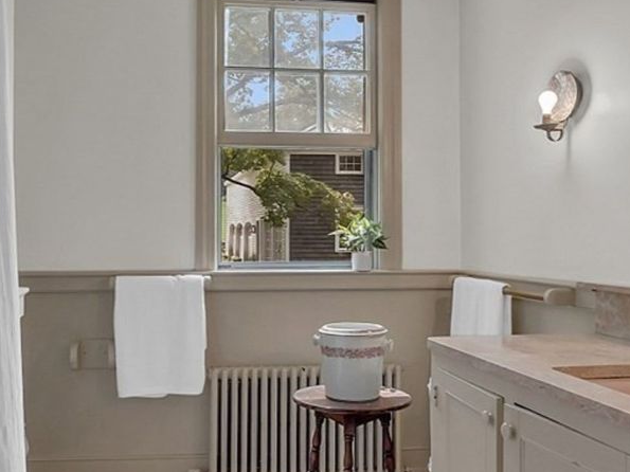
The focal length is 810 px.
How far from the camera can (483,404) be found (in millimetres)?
2301

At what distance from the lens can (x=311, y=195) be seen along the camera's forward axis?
4009 mm

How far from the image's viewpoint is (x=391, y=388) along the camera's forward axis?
140 inches

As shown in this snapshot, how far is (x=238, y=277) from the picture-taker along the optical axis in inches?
149

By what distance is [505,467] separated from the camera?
2169 millimetres

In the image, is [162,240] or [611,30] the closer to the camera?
[611,30]

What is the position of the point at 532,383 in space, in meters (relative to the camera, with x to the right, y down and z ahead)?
(0.53, 0.36, 2.00)

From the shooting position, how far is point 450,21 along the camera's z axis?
4.08m

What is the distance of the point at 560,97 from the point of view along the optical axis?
9.73ft

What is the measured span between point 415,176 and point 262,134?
78 centimetres

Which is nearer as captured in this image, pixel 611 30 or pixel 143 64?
pixel 611 30

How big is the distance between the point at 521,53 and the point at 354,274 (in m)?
1.27

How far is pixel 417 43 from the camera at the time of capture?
4.03m

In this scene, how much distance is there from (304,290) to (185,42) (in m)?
1.29

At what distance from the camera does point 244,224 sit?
13.0ft

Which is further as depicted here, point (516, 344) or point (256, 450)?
point (256, 450)

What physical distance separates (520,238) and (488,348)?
1.03 m

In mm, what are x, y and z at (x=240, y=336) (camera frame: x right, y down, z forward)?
(-351, 474, 3853)

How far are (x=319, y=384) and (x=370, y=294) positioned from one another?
50 cm

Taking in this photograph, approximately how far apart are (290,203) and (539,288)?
1.35 m

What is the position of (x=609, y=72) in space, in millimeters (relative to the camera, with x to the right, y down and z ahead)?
(995, -553, 2755)
